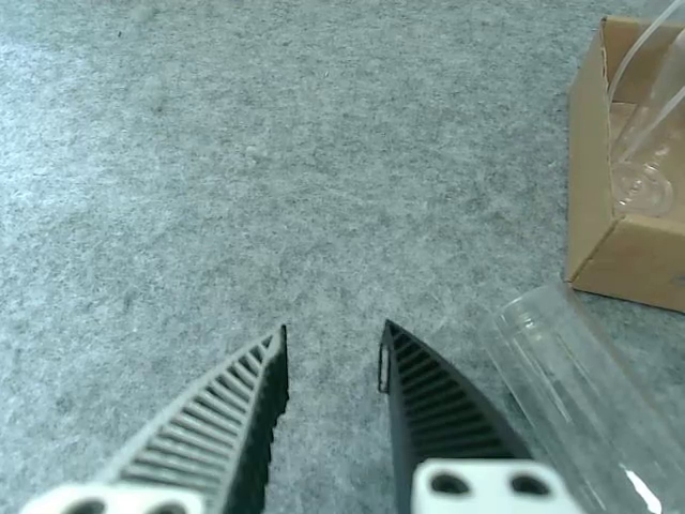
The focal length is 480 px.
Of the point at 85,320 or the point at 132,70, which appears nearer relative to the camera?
the point at 85,320

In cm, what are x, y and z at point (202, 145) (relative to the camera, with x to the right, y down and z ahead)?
(-7.9, -6.6, 27.6)

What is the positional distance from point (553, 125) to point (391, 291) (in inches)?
5.89

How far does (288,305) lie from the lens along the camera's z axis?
0.740ft

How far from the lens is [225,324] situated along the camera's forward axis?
22.2 cm

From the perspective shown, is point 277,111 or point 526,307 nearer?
point 526,307

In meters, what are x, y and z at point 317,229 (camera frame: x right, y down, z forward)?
(-0.012, -0.016, 0.245)

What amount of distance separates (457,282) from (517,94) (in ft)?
0.471

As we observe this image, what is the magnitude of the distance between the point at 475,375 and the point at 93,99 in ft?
0.896

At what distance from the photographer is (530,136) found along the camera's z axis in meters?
0.281

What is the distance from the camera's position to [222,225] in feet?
0.816

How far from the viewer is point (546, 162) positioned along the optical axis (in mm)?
269

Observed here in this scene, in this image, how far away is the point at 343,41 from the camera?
324 millimetres

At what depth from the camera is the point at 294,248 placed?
0.240 metres

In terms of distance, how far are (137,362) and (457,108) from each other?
0.736 ft

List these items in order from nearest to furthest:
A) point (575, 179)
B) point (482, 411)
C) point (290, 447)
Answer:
point (482, 411) → point (290, 447) → point (575, 179)

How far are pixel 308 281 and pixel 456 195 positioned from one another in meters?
0.092

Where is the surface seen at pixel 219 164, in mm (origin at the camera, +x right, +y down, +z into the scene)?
(-67, -53, 268)

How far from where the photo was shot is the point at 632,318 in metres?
0.218

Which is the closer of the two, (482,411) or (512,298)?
(482,411)

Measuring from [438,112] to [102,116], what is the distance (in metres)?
0.201

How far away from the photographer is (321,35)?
0.326 m

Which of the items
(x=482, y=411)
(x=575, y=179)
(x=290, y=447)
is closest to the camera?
(x=482, y=411)
